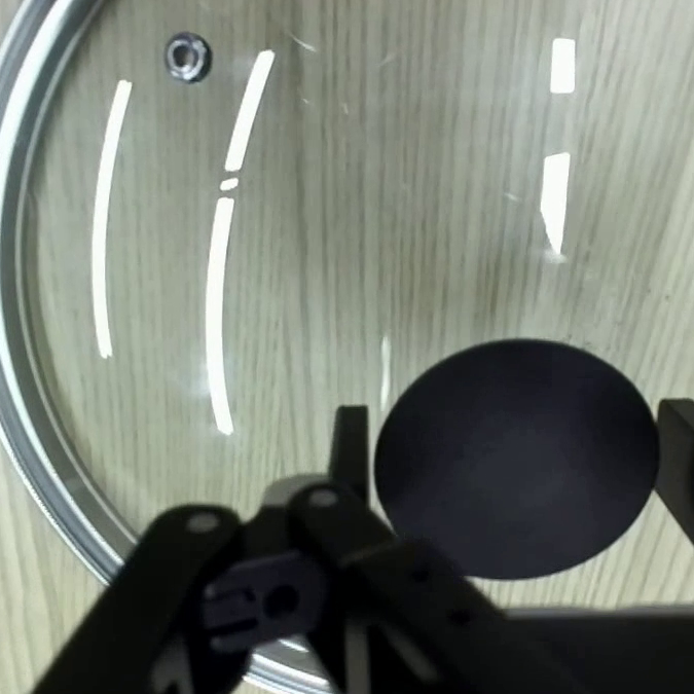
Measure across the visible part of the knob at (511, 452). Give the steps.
Real span ≈ 5.5 cm
Edges: (409, 387), (628, 528)
Apparent span = √((628 − 409)² + (528 − 387)²) = 260 px
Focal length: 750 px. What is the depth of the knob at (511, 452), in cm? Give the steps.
Distance from the camera = focal length × real span ÷ apparent span = 750 × 5.5 ÷ 260 = 15.9 cm
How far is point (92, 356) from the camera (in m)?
0.22
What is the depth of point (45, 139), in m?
0.19
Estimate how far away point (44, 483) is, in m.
0.23
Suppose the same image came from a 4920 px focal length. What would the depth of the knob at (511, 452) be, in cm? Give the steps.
Distance from the camera = focal length × real span ÷ apparent span = 4920 × 5.5 ÷ 260 = 104.1 cm
